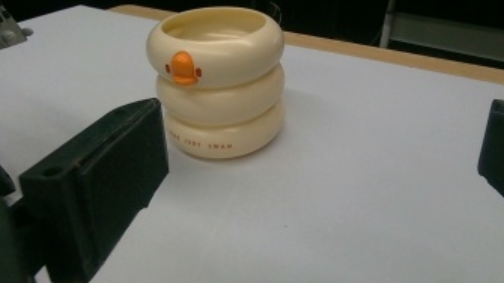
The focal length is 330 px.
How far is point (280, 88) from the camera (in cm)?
25.8
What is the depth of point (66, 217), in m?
0.056
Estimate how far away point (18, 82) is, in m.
0.364
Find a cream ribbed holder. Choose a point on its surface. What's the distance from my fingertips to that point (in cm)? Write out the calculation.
Where the fingertips would meet: pixel (321, 121), depth ≈ 11.2 cm
Cream ribbed holder: pixel (215, 45), depth ≈ 21.1 cm
Ahead = object depth - fingertip depth = 21.1 - 11.2 = 9.9 cm
Right of the fingertips ≈ -6.0 cm
Down from the fingertips ≈ -4.3 cm
Total distance = √(ahead² + right² + down²) = √(9.9² + (-6.0)² + (-4.3)²) = 12.3 cm
